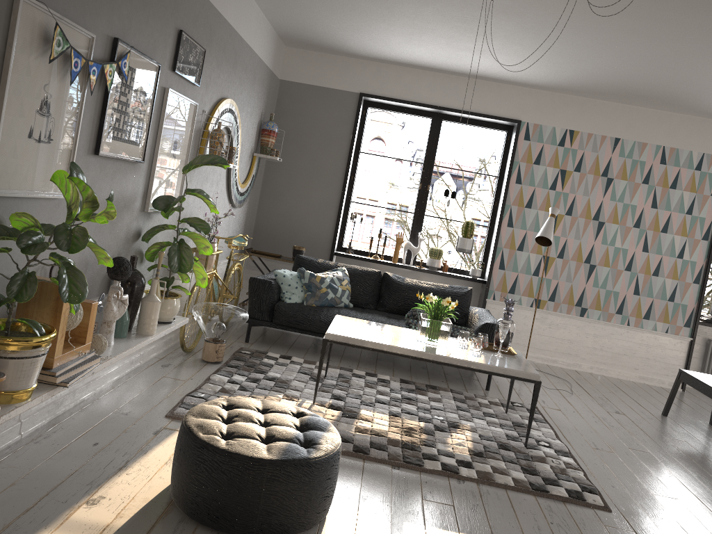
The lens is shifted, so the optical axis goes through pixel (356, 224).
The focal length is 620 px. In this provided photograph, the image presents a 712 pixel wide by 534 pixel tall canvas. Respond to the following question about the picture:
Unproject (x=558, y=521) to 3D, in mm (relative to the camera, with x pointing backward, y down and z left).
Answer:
(-3101, 1493, -1022)

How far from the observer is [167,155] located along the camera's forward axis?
410cm

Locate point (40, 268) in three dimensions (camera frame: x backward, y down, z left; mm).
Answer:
(-2879, 205, 1476)

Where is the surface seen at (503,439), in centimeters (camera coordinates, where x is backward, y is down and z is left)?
(-408, 143, -98)

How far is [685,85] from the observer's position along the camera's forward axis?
5655 millimetres

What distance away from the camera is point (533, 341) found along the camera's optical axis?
22.7ft

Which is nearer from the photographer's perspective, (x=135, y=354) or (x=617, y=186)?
(x=135, y=354)

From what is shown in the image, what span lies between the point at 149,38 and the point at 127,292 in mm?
1477

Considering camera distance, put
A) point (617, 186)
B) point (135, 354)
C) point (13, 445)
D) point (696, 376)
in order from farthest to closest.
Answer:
point (617, 186), point (696, 376), point (135, 354), point (13, 445)

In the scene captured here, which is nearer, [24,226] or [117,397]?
[24,226]

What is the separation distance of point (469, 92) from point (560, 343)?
2.99 meters

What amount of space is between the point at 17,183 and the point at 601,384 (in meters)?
5.82

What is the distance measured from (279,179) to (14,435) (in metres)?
4.50

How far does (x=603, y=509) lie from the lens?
333 centimetres

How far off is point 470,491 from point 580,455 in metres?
1.25

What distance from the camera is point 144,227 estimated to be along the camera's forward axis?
13.1 feet

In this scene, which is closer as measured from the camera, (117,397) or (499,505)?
(499,505)

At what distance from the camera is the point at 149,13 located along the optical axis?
3.50 m

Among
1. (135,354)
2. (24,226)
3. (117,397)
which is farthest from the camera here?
(135,354)

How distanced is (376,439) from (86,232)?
7.13 ft

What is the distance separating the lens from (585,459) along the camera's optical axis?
4.06 metres

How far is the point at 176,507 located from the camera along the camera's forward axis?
259 cm

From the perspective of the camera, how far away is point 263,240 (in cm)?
709
